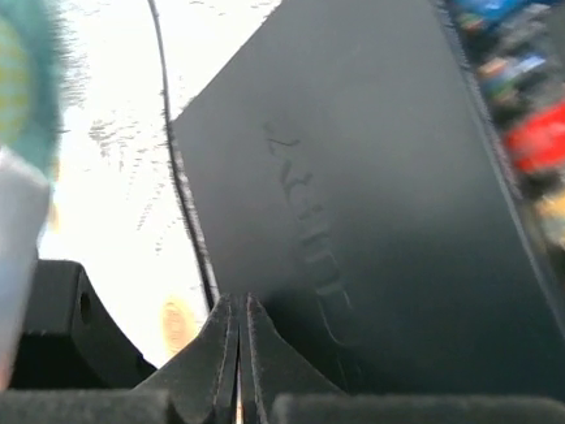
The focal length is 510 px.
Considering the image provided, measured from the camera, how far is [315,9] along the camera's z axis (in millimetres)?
131

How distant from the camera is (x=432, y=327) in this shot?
0.367ft

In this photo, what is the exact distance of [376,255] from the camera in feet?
0.400

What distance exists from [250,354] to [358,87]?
6.7cm

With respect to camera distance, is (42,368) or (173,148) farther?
(173,148)

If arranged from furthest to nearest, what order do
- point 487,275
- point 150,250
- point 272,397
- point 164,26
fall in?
1. point 150,250
2. point 164,26
3. point 487,275
4. point 272,397

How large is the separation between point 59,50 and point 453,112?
0.949 feet

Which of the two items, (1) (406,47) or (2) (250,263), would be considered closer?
(1) (406,47)

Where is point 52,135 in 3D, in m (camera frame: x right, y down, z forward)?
(-0.159, -0.053, 0.346)

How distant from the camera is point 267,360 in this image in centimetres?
9.3

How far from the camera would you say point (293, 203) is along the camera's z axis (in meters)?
0.141

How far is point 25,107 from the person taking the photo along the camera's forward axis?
32.7 centimetres

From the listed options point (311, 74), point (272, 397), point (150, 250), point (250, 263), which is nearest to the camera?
point (272, 397)

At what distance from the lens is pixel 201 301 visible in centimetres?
22.0

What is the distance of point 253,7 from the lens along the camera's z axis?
6.94 inches

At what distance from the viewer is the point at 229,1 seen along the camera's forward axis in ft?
0.610

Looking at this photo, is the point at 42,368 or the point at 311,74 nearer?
the point at 42,368

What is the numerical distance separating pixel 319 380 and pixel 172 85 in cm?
16.8

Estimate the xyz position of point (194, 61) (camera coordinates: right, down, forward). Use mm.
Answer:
(-35, -60, 206)

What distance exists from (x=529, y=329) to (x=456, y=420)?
2.92 inches

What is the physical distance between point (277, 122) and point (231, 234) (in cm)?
4.0

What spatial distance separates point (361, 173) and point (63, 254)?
29.5 cm

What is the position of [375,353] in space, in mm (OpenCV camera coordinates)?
(22, 34, 123)
